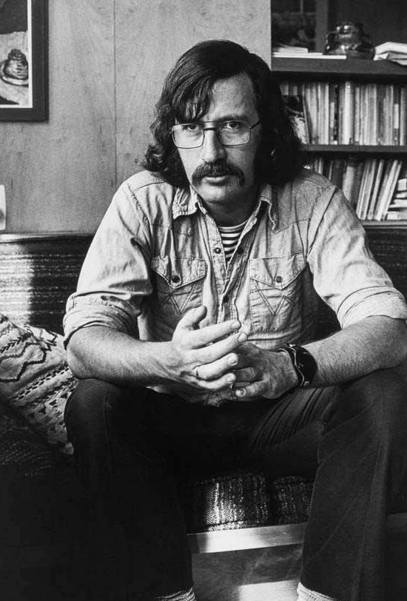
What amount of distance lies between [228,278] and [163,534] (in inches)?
21.5

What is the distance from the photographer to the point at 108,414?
1110 millimetres

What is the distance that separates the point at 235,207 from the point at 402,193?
101 centimetres

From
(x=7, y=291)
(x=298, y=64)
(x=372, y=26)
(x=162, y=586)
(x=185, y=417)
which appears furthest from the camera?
(x=372, y=26)

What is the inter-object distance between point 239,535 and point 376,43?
189 cm

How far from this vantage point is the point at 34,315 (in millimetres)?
1738

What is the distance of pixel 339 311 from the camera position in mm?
1354

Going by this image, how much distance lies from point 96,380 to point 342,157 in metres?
1.37

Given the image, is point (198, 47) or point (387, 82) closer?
point (198, 47)

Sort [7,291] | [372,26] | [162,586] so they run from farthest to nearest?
[372,26] > [7,291] > [162,586]

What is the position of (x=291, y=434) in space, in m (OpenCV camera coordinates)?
(0.17, 0.26, 1.30)

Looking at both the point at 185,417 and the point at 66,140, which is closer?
the point at 185,417

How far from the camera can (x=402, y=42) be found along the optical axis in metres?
2.47

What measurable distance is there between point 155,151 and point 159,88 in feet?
1.71

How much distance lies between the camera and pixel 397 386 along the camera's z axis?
45.0 inches

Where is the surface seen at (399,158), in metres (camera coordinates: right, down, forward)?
(0.66, -0.47, 2.28)

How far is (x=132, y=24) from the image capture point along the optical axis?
6.23 feet

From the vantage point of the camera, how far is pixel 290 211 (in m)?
1.44

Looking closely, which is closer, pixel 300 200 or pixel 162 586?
pixel 162 586

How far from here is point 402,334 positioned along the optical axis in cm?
126

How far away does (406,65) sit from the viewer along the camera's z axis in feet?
6.98

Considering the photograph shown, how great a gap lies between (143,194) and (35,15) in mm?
747

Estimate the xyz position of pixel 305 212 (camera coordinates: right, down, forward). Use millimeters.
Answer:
(215, -185, 1438)
